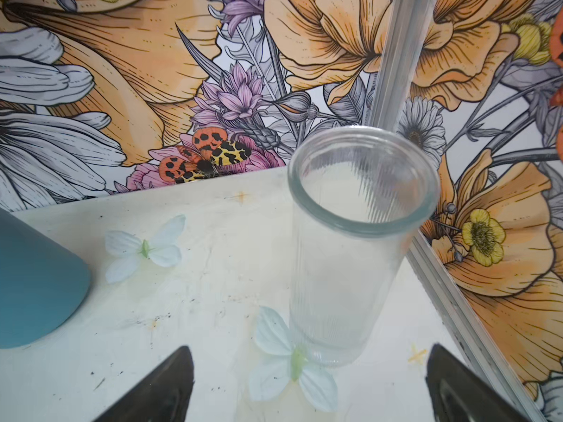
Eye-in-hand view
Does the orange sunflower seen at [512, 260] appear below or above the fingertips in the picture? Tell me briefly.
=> In the picture, the orange sunflower seen at [512, 260] is above the fingertips.
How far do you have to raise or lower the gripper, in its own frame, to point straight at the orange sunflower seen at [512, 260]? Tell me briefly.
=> It's 6.0 centimeters down in the gripper's frame.
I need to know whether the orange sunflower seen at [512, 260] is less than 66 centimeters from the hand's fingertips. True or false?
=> True.
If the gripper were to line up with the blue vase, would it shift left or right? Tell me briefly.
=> From what I can see, left.
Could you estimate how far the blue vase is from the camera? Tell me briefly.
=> Roughly 22.0 centimeters from the viewpoint.
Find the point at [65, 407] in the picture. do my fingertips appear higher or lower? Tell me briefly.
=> The fingertips are higher in the picture.
